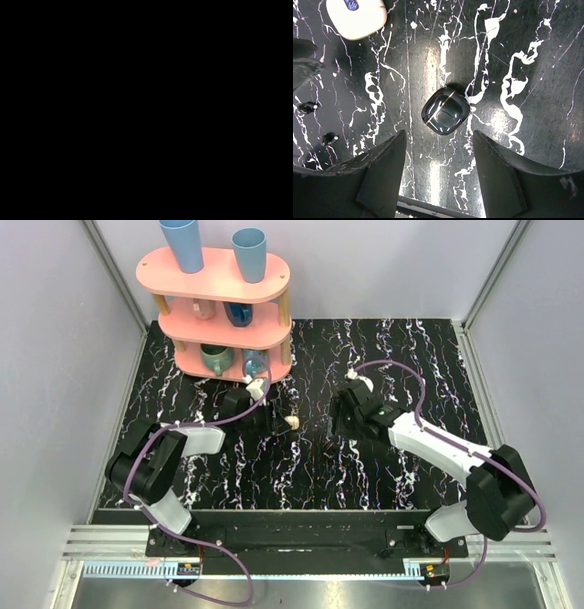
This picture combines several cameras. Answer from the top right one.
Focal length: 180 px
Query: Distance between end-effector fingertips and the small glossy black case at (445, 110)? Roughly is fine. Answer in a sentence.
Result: It measures 4 centimetres.
